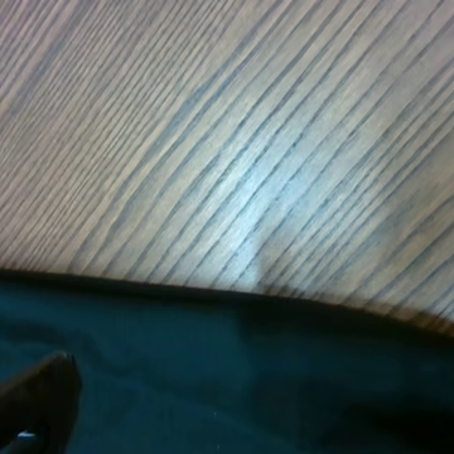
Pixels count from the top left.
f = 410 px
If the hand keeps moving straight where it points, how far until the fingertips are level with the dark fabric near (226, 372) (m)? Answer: 0.097
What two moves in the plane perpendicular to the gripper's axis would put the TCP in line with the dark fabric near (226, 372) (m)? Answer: left by 0.024, then down by 0.094
